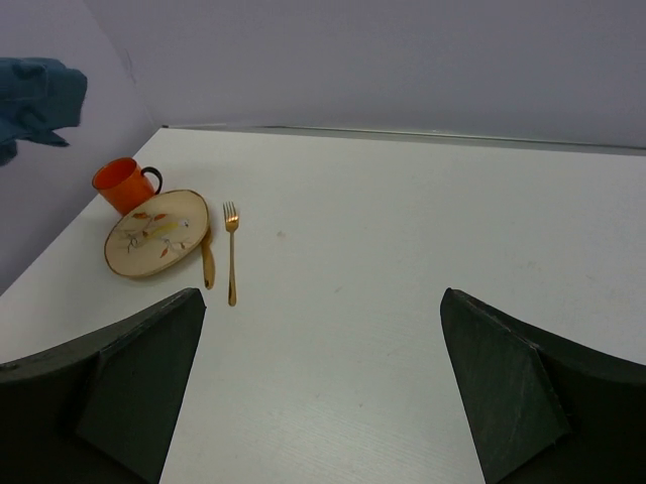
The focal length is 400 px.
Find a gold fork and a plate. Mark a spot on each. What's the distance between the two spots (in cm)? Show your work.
Gold fork: at (232, 221), depth ≈ 69.8 cm
Plate: at (155, 236), depth ≈ 71.3 cm
Difference in the image plane ≈ 14.4 cm
Depth difference = 71.3 - 69.8 = 1.5 cm
Total distance = √(difference in the image plane² + depth difference²) = √(14.4² + 1.5²) = 14.5 cm
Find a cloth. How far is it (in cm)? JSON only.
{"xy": [41, 91], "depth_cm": 45.1}
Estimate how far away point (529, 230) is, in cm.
54.4
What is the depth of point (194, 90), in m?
0.892
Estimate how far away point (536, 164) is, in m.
0.618
